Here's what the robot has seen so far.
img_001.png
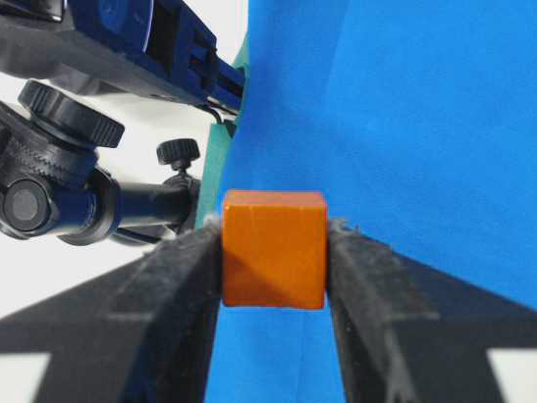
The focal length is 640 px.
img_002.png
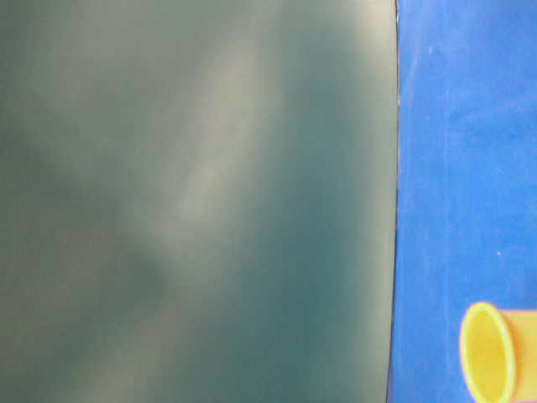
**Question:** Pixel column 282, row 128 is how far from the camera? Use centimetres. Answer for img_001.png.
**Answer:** 37.6 centimeters

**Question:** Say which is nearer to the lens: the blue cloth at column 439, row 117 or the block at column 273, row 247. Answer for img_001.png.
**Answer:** the block

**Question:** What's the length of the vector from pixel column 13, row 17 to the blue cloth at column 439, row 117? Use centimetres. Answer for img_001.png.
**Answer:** 26.1 centimeters

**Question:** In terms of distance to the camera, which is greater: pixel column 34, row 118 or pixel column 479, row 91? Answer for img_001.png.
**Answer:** pixel column 479, row 91

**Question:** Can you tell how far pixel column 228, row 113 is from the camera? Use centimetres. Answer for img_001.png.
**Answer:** 35.5 centimeters

